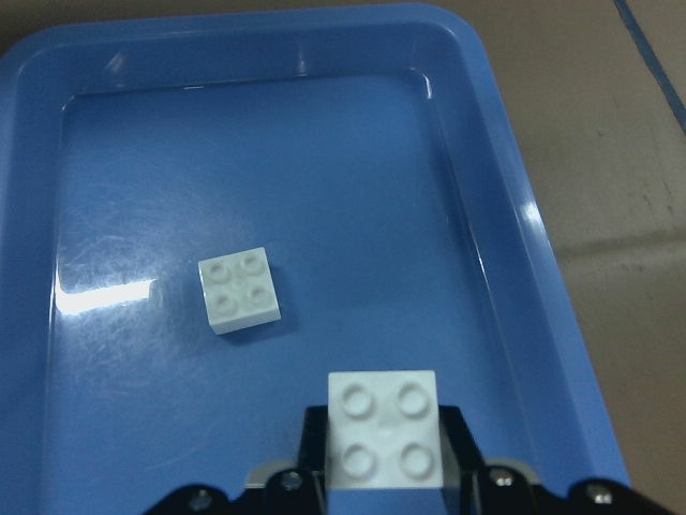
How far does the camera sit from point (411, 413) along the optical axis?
14.1cm

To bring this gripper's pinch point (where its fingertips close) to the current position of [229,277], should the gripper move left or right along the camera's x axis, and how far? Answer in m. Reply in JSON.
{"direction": "left", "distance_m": 0.067}

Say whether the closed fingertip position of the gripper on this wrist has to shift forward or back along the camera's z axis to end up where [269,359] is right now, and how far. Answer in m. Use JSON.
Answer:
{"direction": "forward", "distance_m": 0.078}

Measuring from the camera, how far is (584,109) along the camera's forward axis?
31.1 centimetres

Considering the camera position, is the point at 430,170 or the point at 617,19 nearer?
the point at 430,170

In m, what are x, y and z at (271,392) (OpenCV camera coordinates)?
(-0.036, 0.065, 0.232)

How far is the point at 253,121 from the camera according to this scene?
28.9cm

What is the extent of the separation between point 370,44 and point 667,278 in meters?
0.21

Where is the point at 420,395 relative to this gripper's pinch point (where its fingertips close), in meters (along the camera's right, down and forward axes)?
(0.010, -0.019, -0.016)

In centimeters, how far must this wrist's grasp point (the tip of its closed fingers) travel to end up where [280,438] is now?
8.1

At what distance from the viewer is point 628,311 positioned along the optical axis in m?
0.26

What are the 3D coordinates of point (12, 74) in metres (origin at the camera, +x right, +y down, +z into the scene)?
(-0.175, -0.093, 0.256)

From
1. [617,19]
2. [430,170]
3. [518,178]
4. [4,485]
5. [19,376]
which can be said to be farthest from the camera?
[617,19]

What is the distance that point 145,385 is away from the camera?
0.23 meters

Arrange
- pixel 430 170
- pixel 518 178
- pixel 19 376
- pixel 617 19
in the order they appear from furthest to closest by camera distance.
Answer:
pixel 617 19 → pixel 430 170 → pixel 518 178 → pixel 19 376

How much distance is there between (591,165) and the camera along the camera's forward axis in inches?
11.63

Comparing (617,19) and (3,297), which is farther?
(617,19)

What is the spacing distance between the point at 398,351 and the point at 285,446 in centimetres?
6.9

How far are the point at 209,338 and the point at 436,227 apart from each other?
13.2 centimetres

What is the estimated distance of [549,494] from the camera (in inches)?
4.13

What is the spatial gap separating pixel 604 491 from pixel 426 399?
0.05m

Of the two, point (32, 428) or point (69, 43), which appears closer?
point (32, 428)

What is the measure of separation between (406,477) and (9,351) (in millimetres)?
184

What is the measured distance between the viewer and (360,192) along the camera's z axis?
27.6 cm

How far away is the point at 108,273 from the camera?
24.9 centimetres

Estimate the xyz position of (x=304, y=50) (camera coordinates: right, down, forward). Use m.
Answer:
(-0.026, -0.119, 0.290)

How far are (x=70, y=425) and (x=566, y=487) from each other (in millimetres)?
209
